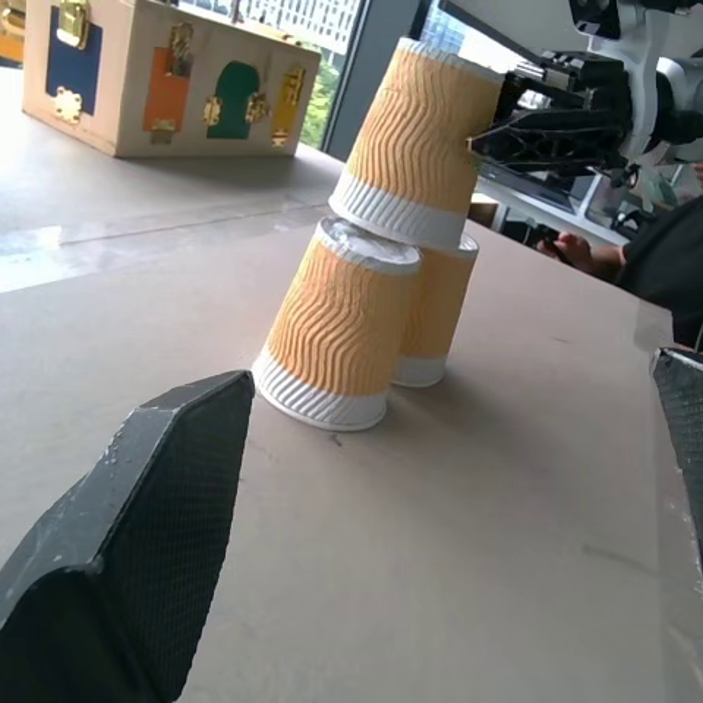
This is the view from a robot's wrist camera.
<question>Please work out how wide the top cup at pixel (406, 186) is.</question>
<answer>around 6.0 centimeters</answer>
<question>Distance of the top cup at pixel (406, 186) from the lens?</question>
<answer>around 28.5 centimeters</answer>
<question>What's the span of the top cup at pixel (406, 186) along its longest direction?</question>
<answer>around 9.0 centimeters</answer>
